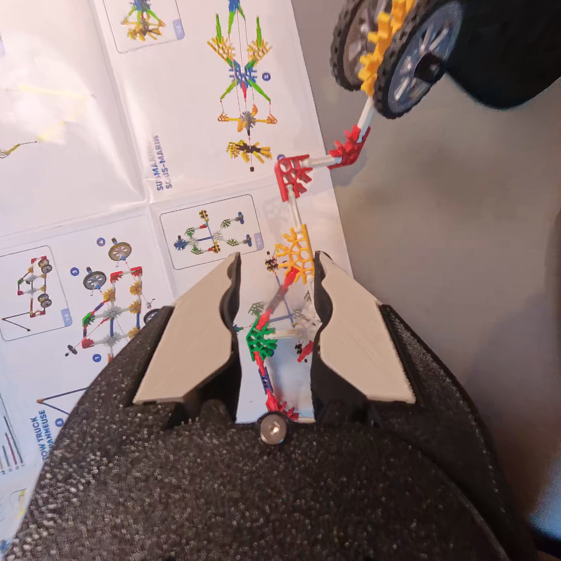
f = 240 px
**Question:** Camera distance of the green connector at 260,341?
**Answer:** 17.8 centimetres

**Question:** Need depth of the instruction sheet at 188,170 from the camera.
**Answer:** 18.6 centimetres

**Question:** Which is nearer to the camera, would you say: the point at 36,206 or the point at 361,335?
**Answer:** the point at 361,335

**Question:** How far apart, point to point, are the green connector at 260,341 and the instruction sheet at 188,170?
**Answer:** 14.5 centimetres

